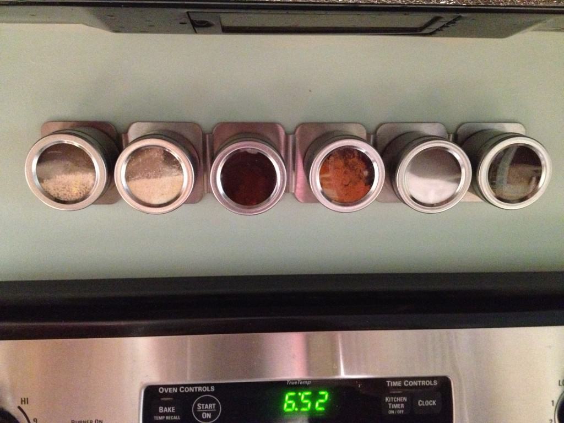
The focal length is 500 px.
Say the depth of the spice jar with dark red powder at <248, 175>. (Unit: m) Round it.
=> Around 0.40 meters.
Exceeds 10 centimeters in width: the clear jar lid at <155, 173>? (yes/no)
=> No.
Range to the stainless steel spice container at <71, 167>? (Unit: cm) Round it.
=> Around 39 centimeters.
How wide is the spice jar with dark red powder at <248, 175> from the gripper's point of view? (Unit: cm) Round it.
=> Around 6 centimeters.
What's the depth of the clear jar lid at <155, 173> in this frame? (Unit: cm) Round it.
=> Around 39 centimeters.
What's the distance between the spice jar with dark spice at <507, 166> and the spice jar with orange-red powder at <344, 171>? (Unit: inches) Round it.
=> Around 5 inches.
